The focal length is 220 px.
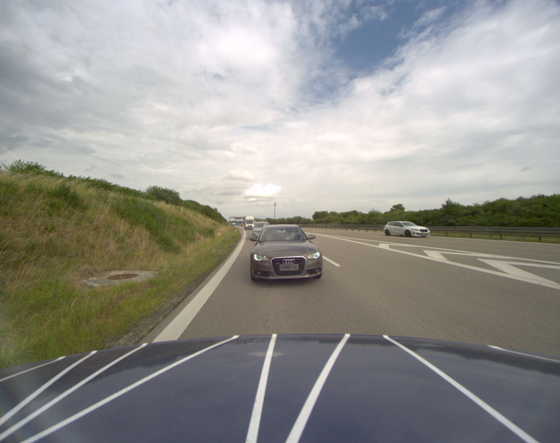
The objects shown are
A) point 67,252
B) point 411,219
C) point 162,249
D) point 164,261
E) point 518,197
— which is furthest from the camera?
point 411,219

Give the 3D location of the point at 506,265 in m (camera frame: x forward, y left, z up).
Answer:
(7.40, -7.58, -1.49)

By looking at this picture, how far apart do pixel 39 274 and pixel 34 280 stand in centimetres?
33

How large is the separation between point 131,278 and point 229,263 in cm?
346

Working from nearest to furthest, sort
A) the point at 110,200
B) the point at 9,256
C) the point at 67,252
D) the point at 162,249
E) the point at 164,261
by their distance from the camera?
1. the point at 9,256
2. the point at 67,252
3. the point at 164,261
4. the point at 162,249
5. the point at 110,200

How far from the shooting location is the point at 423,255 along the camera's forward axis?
9.67 metres

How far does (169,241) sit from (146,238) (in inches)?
52.4

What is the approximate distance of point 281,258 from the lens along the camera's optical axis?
510cm

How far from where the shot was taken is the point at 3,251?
556 cm

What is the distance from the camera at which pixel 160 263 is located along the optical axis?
33.0 feet

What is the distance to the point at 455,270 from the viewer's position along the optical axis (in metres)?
6.96

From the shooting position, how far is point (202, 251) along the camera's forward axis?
45.2 feet

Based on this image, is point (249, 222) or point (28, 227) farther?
point (249, 222)

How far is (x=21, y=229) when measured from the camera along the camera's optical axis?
6.92 metres

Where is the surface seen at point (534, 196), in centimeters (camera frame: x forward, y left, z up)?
(3231, -3672, 360)

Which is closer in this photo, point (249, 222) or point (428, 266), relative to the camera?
point (428, 266)

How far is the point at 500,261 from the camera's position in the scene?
816 cm

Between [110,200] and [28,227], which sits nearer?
[28,227]

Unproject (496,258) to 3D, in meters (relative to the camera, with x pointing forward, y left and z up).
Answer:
(8.81, -8.60, -1.47)

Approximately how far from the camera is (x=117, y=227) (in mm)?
11402

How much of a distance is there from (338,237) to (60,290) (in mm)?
19306

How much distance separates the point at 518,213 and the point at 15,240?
48979 millimetres

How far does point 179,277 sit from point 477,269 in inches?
371
